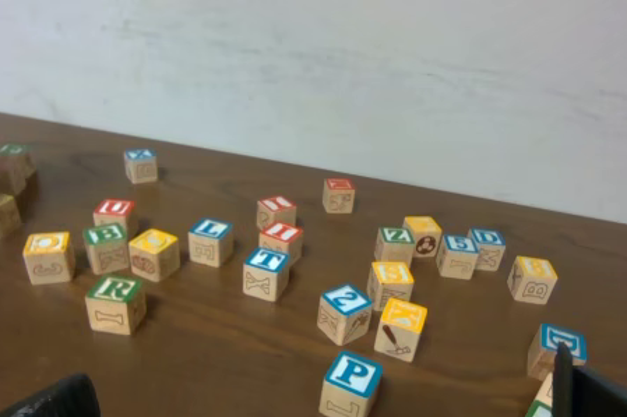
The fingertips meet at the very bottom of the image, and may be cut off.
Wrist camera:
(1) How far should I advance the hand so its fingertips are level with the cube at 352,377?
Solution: Roughly 14.7 cm ahead of the tips.
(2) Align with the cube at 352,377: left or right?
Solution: That's right.
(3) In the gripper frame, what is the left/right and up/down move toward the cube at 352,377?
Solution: Move the gripper 1.7 cm right and 11.5 cm down.
